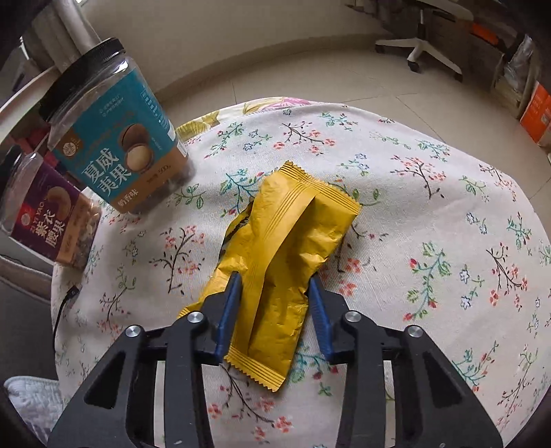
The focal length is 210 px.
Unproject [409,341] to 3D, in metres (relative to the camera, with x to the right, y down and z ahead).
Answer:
(0.050, 0.044, 0.060)

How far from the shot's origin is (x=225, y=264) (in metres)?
0.118

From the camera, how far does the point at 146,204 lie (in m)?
0.175

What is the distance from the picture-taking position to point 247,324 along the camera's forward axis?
102 mm

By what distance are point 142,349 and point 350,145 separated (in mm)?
197

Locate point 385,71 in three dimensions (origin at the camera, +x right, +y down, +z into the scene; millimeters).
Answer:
(522, -731, 710)

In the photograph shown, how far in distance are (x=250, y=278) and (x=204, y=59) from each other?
1.370 metres

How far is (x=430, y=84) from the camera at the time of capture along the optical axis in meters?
0.616

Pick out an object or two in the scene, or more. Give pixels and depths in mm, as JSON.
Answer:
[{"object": "yellow wrapper", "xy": [286, 247], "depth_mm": 107}]

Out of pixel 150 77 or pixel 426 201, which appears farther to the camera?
pixel 150 77

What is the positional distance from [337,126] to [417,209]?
0.113 metres

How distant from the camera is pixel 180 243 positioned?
15.0 cm

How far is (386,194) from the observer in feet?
0.430

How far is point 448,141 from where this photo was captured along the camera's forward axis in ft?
1.501

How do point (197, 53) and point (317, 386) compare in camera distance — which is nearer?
point (317, 386)

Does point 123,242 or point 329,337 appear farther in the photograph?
point 123,242

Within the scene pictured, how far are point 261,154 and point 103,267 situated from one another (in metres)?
0.198

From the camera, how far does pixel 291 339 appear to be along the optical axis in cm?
9.9
